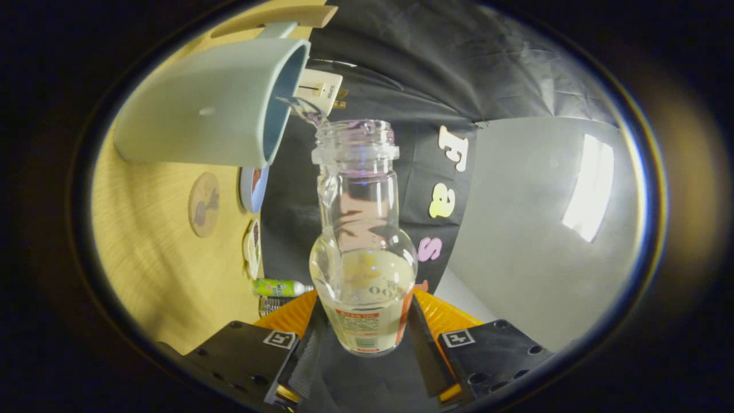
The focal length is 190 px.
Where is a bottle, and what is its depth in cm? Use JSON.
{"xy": [363, 265], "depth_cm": 8.6}
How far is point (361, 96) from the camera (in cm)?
78.0
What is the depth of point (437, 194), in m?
1.188
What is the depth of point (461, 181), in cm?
129.7
